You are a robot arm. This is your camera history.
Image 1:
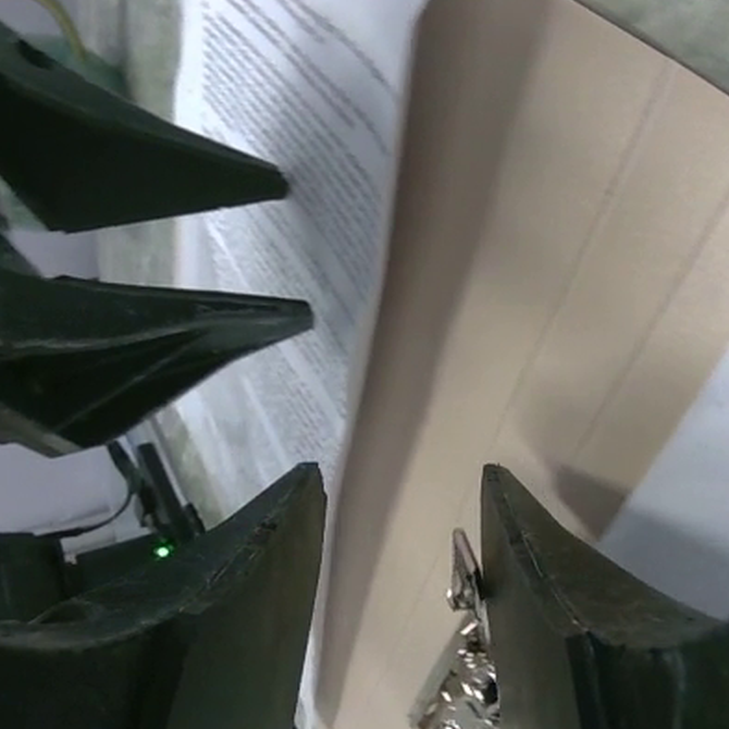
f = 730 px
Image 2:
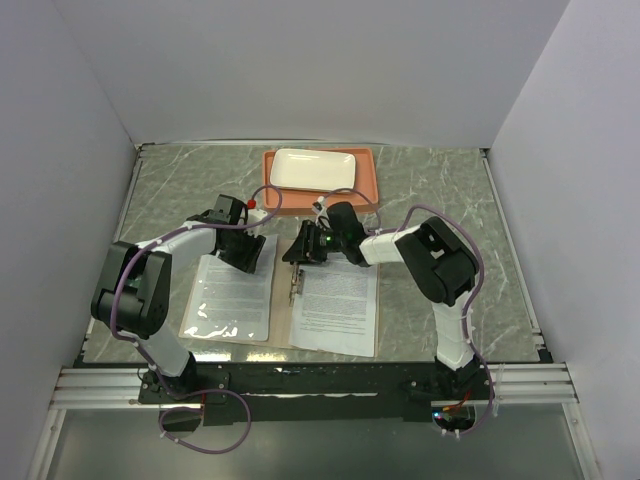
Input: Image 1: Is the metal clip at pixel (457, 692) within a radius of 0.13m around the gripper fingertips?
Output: yes
